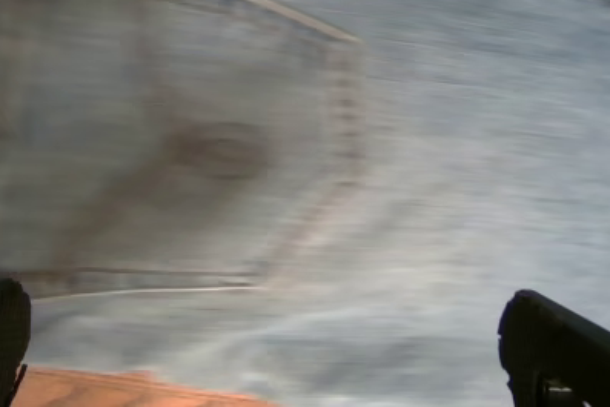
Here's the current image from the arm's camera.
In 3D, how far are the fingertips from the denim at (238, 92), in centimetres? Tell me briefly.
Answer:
Measured at the fingertips, my distance to the denim at (238, 92) is 11.2 centimetres.
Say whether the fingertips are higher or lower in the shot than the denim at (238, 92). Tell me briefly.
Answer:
In the shot, the fingertips appear lower than the denim at (238, 92).
